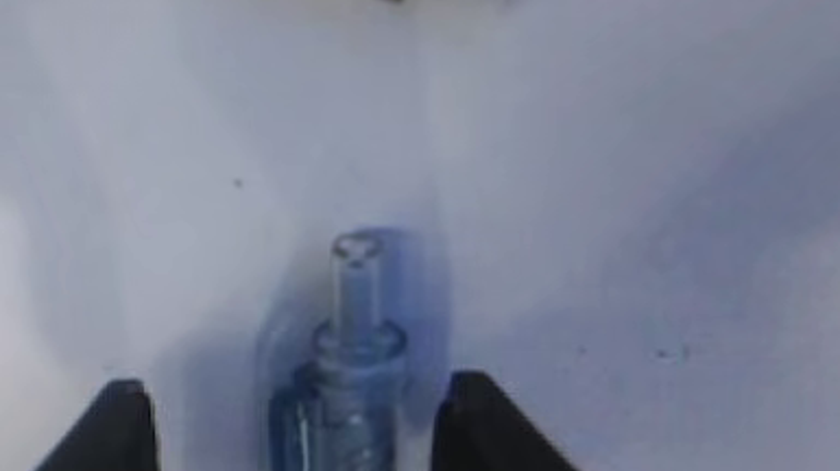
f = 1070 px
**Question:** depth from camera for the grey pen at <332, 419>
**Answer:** 4.7 in

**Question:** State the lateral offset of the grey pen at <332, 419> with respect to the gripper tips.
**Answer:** right 0.2 in

